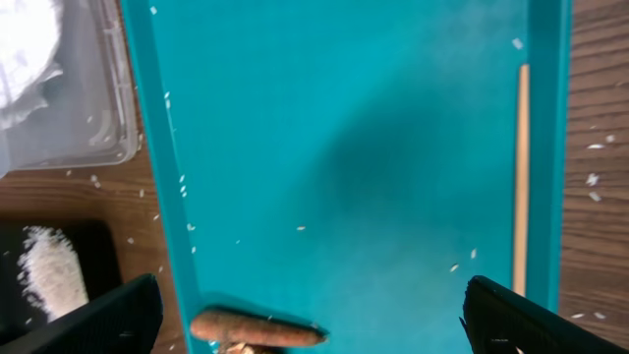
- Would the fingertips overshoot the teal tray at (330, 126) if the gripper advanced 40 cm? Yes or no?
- Yes.
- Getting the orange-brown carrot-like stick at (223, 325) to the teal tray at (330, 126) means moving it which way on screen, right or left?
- Right.
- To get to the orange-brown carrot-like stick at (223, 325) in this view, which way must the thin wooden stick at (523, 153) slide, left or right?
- Left.
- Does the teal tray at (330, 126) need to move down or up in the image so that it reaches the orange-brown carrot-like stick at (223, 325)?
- Down.
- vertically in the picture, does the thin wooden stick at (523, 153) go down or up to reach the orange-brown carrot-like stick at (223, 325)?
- Down.
